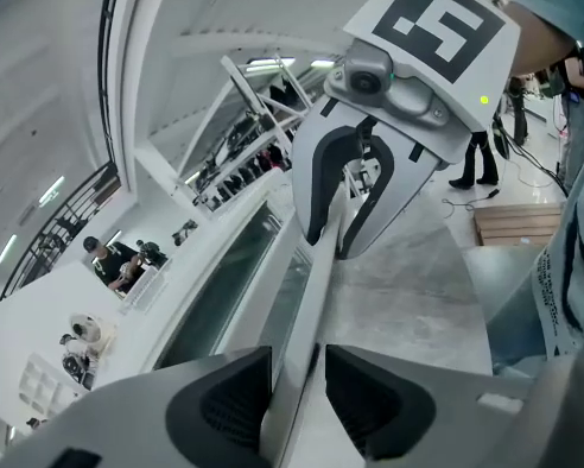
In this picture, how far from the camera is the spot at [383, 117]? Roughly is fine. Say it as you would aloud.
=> Ten centimetres.
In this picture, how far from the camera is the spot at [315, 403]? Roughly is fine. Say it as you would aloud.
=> Twenty-one centimetres.
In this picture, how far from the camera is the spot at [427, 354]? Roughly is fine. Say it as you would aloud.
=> Eighteen centimetres.
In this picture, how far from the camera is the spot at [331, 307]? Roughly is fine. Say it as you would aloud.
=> Thirty-six centimetres.
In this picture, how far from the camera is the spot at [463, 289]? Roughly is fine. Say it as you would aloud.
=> Twenty-one centimetres.
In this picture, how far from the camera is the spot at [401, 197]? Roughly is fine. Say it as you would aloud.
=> Eleven centimetres.
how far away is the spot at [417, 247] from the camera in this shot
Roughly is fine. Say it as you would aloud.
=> Thirty-two centimetres.
